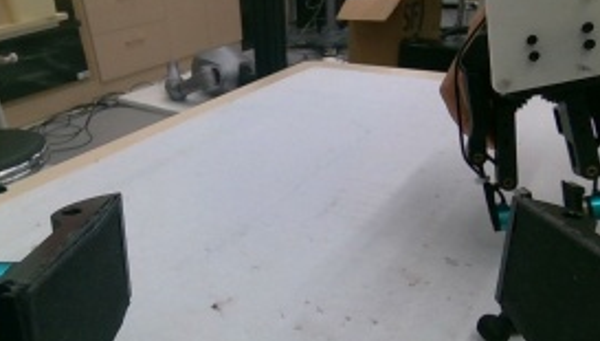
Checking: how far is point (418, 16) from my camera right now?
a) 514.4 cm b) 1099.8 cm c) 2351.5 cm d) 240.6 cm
d) 240.6 cm
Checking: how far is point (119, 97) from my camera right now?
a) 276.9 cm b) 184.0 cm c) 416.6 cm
a) 276.9 cm
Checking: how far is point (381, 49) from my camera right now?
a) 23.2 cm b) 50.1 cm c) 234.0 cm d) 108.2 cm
c) 234.0 cm
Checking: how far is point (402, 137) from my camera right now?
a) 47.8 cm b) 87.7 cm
a) 47.8 cm
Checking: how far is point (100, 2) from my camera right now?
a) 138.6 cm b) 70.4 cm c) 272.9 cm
c) 272.9 cm
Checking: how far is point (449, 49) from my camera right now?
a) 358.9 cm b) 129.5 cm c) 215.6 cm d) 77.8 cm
c) 215.6 cm
